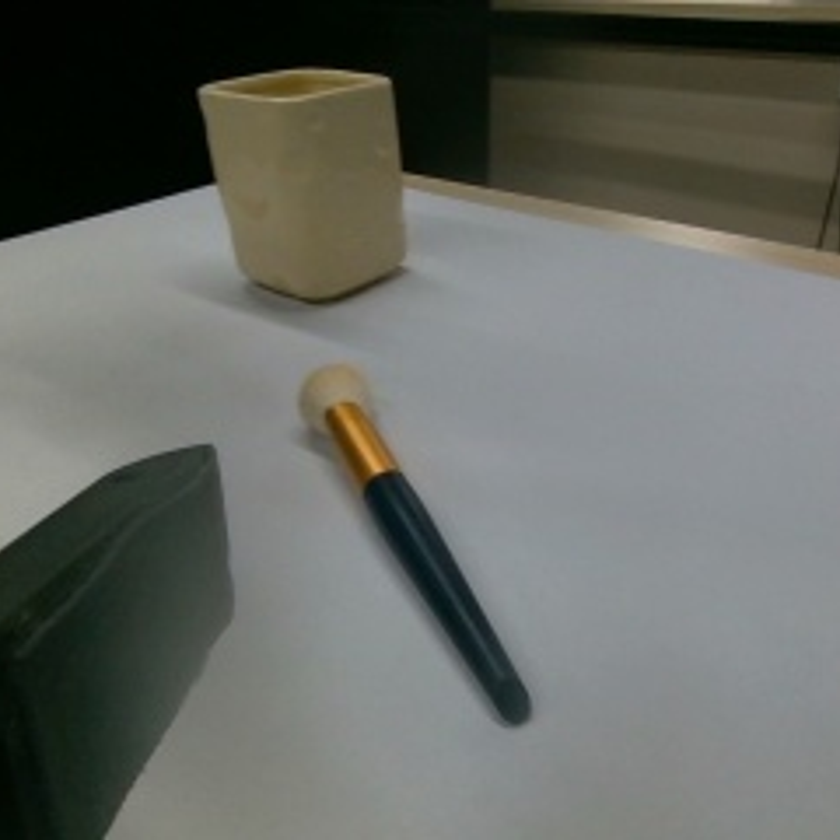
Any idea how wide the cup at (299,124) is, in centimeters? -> 9.8 cm
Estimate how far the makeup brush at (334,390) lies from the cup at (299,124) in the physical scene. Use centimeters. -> 15.6 cm
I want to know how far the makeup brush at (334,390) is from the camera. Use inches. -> 11.5 in
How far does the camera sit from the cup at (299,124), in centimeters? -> 36.8 cm
